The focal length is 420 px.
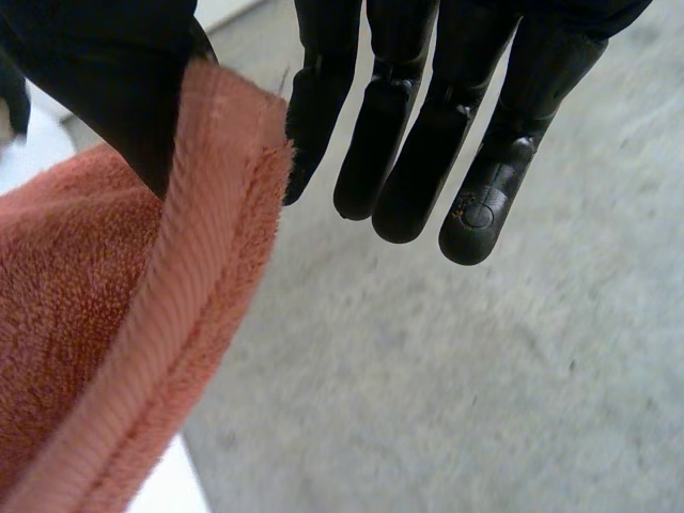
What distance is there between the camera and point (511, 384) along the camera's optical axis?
0.63 meters

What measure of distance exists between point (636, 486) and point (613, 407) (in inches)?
3.98

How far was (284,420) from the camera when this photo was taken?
67.7cm

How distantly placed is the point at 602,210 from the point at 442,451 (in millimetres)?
457

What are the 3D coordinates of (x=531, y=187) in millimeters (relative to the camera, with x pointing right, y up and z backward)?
(325, 110, -706)

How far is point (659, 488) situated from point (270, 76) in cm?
94.2

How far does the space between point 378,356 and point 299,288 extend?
178mm

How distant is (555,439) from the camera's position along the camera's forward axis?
60.0 cm

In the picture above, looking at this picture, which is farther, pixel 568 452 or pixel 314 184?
pixel 314 184

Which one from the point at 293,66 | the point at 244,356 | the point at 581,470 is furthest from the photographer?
the point at 293,66

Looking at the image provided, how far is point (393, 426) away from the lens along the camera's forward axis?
64.4 cm

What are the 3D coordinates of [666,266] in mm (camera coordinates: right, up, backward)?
(498, -21, -633)

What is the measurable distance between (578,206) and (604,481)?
1.332 ft

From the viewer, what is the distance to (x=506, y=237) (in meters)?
0.69

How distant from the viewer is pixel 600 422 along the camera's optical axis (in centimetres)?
59.5

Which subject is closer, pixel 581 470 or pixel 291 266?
pixel 581 470

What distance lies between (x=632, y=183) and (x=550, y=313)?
10.07 inches

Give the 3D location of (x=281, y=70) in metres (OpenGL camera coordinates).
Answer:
(-0.117, 0.379, -0.870)

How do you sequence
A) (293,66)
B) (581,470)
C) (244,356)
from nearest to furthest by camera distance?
(581,470) < (244,356) < (293,66)

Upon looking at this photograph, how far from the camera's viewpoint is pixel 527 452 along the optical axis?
602 mm

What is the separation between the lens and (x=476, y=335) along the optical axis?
0.66 m

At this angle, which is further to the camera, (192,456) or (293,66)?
(293,66)

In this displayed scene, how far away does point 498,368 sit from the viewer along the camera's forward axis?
2.098 feet
